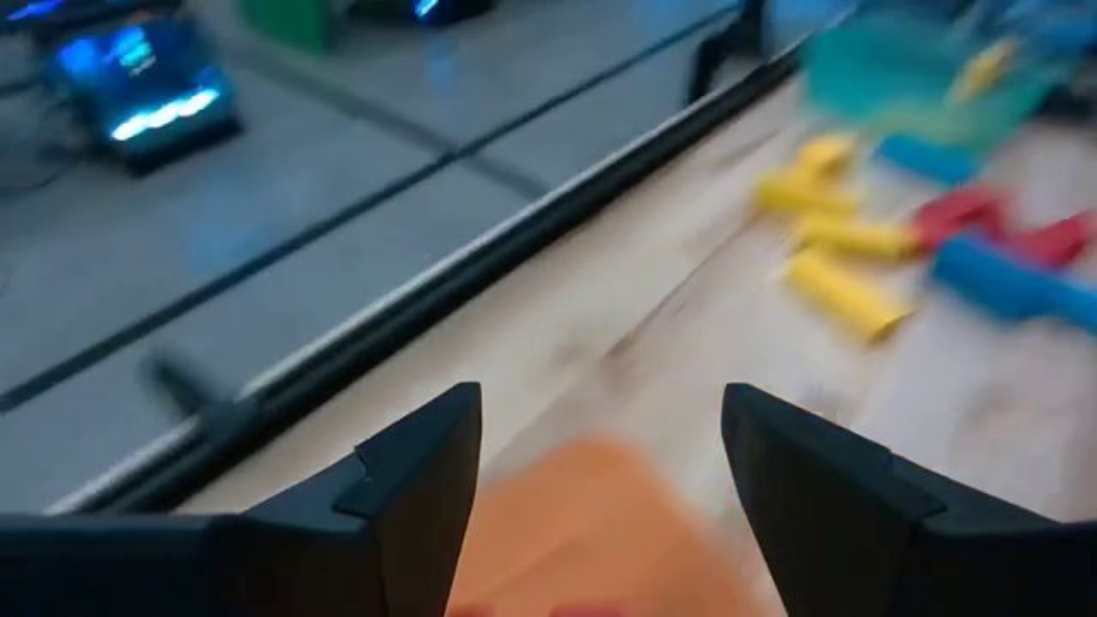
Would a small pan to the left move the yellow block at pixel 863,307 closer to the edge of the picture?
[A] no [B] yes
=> B
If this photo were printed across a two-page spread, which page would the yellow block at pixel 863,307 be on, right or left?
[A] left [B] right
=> B
